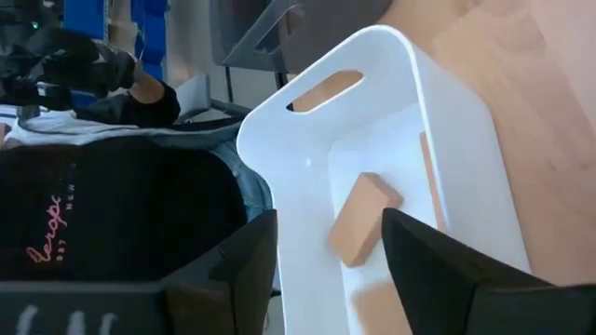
closer to camera: the point at (504, 147) or the point at (317, 221)?
Answer: Going with the point at (504, 147).
closer to camera: the point at (508, 255) or the point at (286, 97)?
Answer: Going with the point at (508, 255).
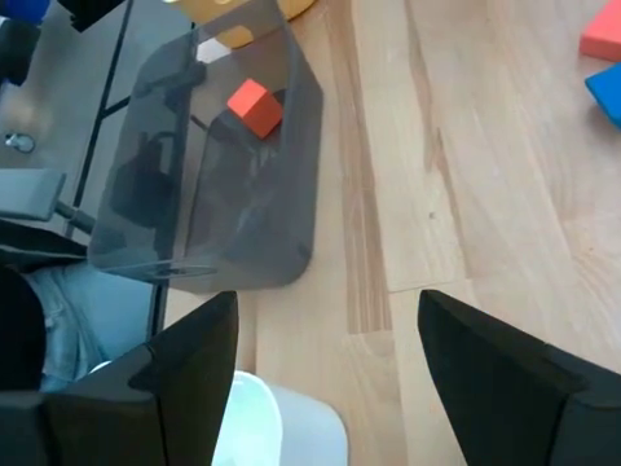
closer to camera: the point at (38, 291) or the point at (381, 225)?
Answer: Going with the point at (381, 225).
closer to camera: the point at (29, 188) or the point at (377, 278)?
Answer: Going with the point at (377, 278).
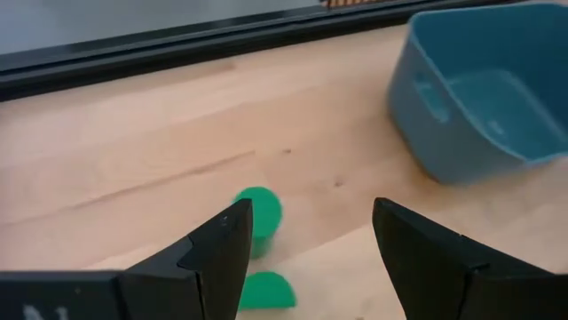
closer to camera: the point at (55, 180) or the point at (319, 82)?
Answer: Going with the point at (55, 180).
closer to camera: the point at (89, 188) or the point at (448, 284)?
Answer: Going with the point at (448, 284).
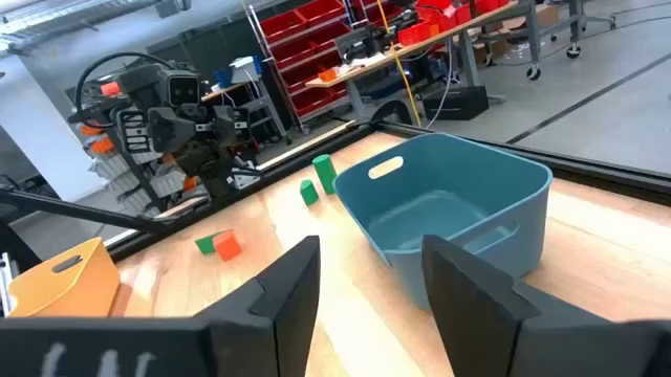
closer to camera: the point at (47, 103) or the point at (375, 284)?
Answer: Going with the point at (375, 284).
closer to camera: the point at (106, 165) or the point at (271, 291)?
Answer: Going with the point at (271, 291).
